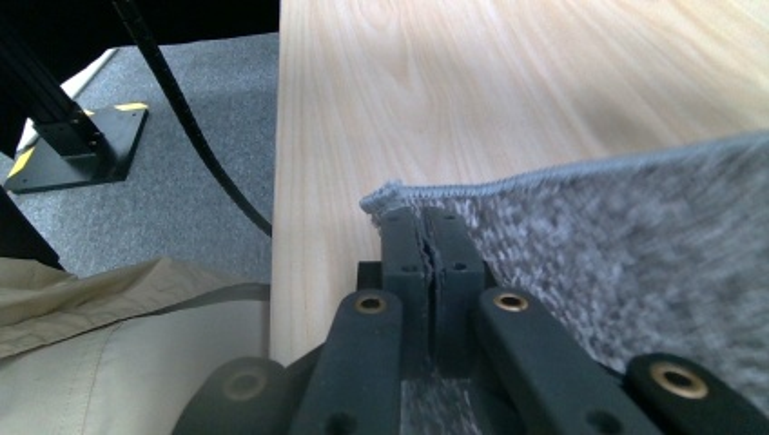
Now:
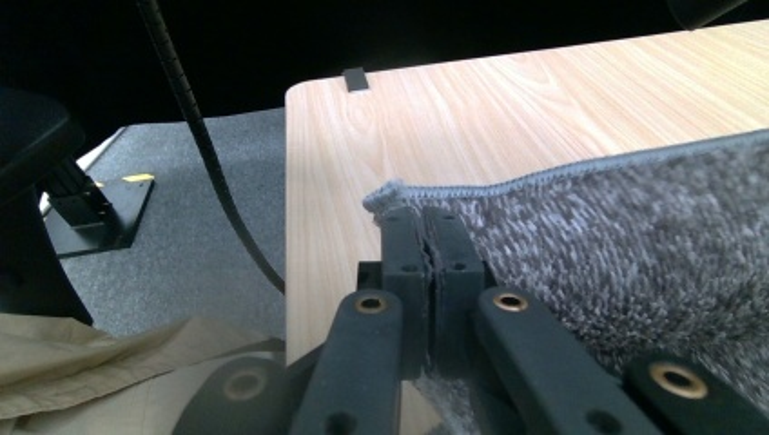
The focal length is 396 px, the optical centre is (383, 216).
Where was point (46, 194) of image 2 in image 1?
[30, 121]
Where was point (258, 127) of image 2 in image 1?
[259, 55]
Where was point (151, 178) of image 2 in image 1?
[144, 107]
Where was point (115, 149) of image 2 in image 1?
[105, 75]
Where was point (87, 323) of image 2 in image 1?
[52, 265]
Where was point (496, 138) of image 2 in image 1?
[557, 40]
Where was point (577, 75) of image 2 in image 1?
out of view
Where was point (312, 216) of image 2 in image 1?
[312, 132]
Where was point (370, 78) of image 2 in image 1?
out of view
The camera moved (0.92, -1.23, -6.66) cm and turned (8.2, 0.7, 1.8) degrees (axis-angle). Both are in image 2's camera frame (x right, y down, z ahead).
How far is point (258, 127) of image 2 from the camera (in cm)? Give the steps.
Same point in image 1: (259, 55)
Lens distortion: small
With the camera's turn undone = (259, 55) rotated by (-8.2, -0.7, -1.8) degrees = (255, 121)
Shift in y = 121 - 127 = -6 px, too small to triangulate
Estimated depth ≈ 159.5 cm
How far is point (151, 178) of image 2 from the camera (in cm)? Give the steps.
Same point in image 1: (144, 107)
Lens distortion: small
With the camera's turn undone = (144, 107) rotated by (-8.2, -0.7, -1.8) degrees = (142, 173)
Shift in x = 142 - 151 = -9 px, too small to triangulate
Estimated depth ≈ 138.0 cm
